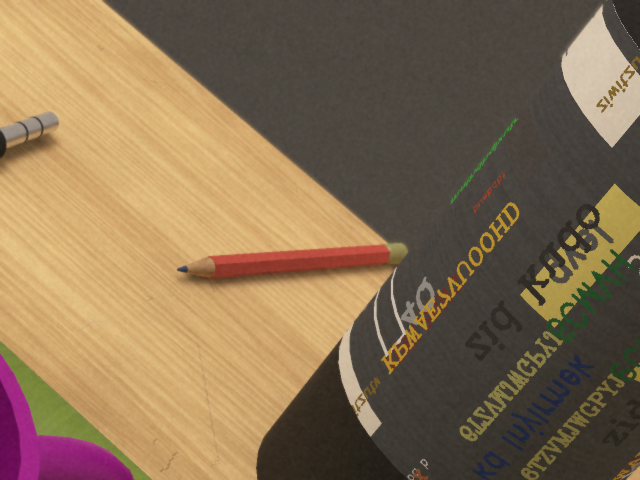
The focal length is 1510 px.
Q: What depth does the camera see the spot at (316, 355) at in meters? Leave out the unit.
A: 0.445
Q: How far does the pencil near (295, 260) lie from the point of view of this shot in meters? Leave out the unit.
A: 0.467
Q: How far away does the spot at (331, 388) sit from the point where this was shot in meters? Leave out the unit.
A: 0.370
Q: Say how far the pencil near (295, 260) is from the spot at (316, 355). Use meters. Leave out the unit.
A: 0.036
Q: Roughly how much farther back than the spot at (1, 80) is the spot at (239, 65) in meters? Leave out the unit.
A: 2.255
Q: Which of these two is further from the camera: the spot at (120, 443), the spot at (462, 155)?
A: spot at (462, 155)
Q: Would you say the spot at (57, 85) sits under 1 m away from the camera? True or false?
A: true
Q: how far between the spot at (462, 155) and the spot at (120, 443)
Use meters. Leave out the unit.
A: 2.636
